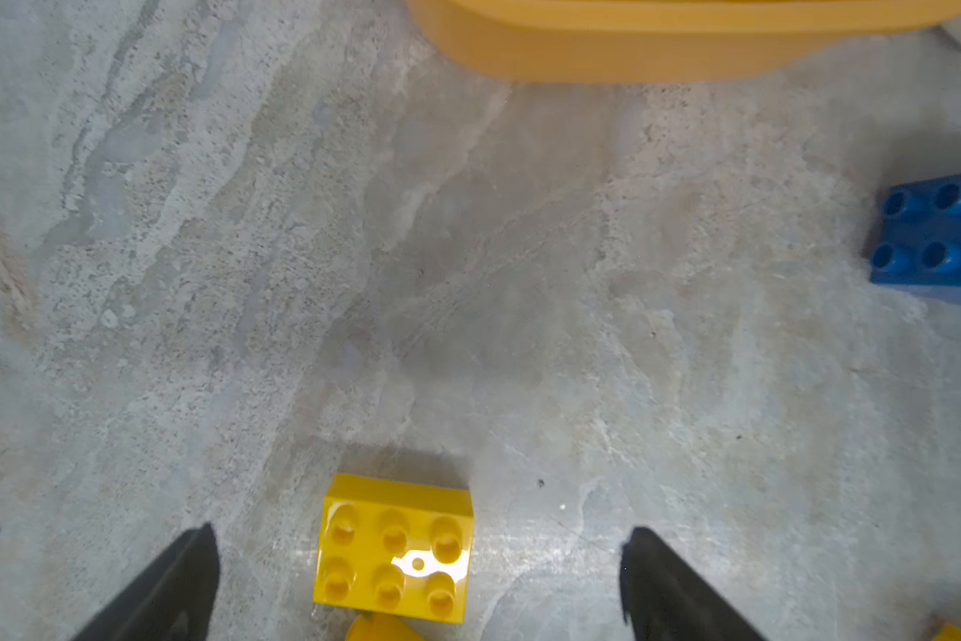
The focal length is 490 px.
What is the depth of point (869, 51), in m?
0.16
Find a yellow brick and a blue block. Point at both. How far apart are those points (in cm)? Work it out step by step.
Yellow brick: at (397, 531), depth ≈ 15.3 cm
Blue block: at (949, 243), depth ≈ 13.9 cm
Offset across the image ≈ 17.9 cm
Depth offset = 15.3 − 13.9 = 1.4 cm
Distance = √(offset across the image² + depth offset²) = √(17.9² + 1.4²) = 18.0 cm
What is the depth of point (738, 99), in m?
0.17
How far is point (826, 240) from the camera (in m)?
0.17
